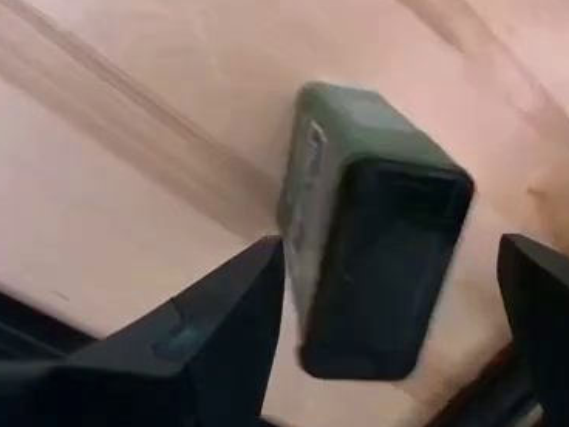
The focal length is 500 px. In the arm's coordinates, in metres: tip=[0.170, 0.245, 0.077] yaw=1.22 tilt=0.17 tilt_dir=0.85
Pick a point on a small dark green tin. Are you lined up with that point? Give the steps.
Small dark green tin: pixel (370, 226)
Where the gripper would land: (387, 228)
Offset right in the image: about -0.004 m
Offset up in the image: about 0.001 m
Image right, in the arm's axes = (cos(yaw), sin(yaw)) = (cos(1.22), sin(1.22)) = (0.344, 0.939)
Image up, in the arm's axes = (-sin(yaw), cos(yaw)) = (-0.939, 0.344)
Move = offset right * image right + offset up * image up = -0.004 * (0.344, 0.939) + 0.001 * (-0.939, 0.344) = (-0.002, -0.003) m
Target = tip + move = (0.170, 0.245) + (-0.002, -0.003) = (0.168, 0.242) m
Distance to move = sqrt((-0.002)^2 + (-0.003)^2) = 0.004 m
Lined up (within 0.02 m)? 0.004 < 0.02, so yes
